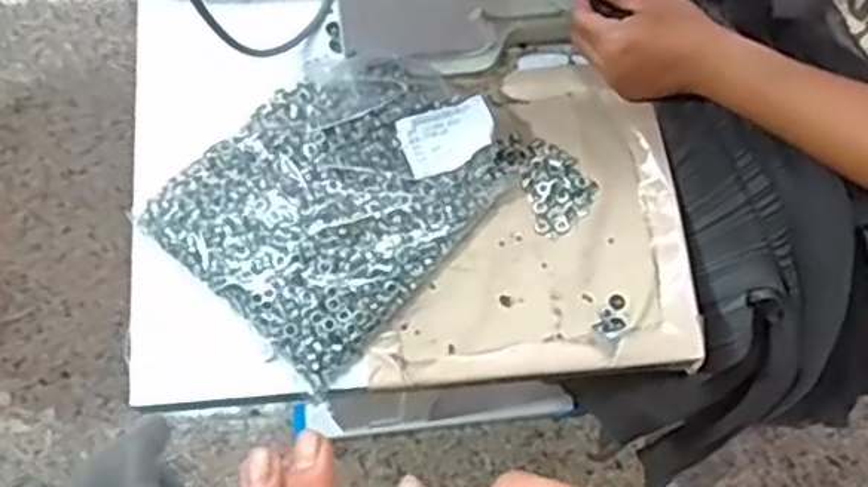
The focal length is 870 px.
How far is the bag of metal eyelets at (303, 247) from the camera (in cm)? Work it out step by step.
Opposite edges: (443, 79), (233, 308)
True span ≈ 22.4 cm
Span in pixels = √((443 − 233)² + (308 − 79)²) = 311 px
Depth = focal length × true span / span in pixels = 870 × 22.4 / 311 = 62.7 cm
